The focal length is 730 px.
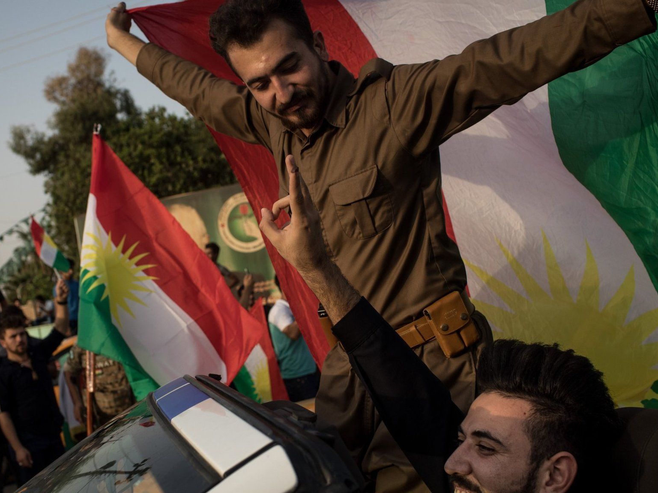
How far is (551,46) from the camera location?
191cm

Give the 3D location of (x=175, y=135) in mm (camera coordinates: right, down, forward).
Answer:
(-5279, -3847, 25063)

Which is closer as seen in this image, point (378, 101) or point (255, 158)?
point (378, 101)

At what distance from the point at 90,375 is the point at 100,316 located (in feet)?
7.02

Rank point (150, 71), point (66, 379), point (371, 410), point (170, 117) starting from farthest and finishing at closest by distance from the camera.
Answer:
point (170, 117), point (66, 379), point (150, 71), point (371, 410)

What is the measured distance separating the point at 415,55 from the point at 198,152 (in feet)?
73.5

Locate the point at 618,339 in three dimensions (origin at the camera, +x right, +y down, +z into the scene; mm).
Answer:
(1268, 406, 3268)

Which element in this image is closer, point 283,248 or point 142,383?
point 283,248

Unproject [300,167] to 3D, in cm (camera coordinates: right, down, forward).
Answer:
(-9, -26, 239)

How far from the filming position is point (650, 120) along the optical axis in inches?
121

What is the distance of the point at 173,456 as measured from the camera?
4.39 ft

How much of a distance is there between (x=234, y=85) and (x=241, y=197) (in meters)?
14.1

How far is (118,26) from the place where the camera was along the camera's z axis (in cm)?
349

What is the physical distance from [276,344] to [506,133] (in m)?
4.29

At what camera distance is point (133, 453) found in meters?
1.50

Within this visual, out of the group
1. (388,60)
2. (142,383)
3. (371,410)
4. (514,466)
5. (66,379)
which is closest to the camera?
(514,466)

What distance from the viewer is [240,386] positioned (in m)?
6.54

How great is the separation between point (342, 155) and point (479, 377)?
0.80m

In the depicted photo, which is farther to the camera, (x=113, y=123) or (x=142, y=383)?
(x=113, y=123)

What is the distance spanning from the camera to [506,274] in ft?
11.2

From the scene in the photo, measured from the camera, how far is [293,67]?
2238 millimetres

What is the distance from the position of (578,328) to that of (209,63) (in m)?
2.29

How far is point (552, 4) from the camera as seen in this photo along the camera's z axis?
131 inches
